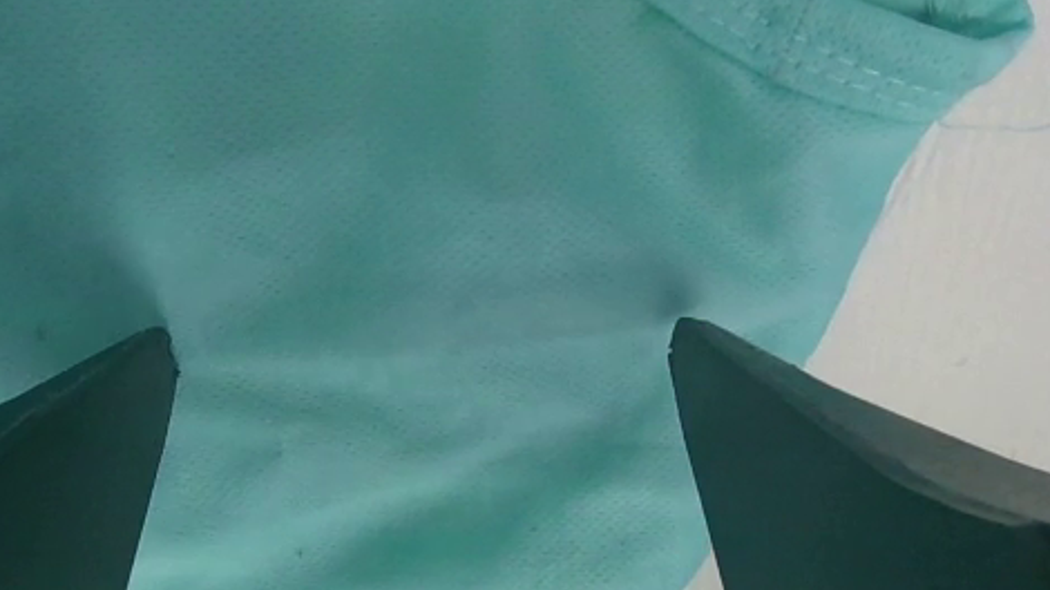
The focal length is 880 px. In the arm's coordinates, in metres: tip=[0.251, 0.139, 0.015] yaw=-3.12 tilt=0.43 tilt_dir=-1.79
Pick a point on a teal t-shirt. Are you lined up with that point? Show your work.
Teal t-shirt: at (412, 48)
Where the gripper would land: (431, 335)
Gap right in the picture ≈ -0.002 m
Gap up in the picture ≈ 0.048 m
Picture right, in the arm's axes = (cos(yaw), sin(yaw)) = (cos(-3.12), sin(-3.12)) = (-1.000, -0.022)
Picture up, in the arm's axes = (-sin(yaw), cos(yaw)) = (0.022, -1.000)
Move = gap right × picture right + gap up × picture up = -0.002 × (-1.000, -0.022) + 0.048 × (0.022, -1.000) = (0.003, -0.048) m
Target = tip + move = (0.251, 0.139) + (0.003, -0.048) = (0.254, 0.091) m
Length of the move = √(0.003² + (-0.048)²) = 0.048 m
Lined up (within 0.02 m)? 0.048 ≥ 0.02, so no
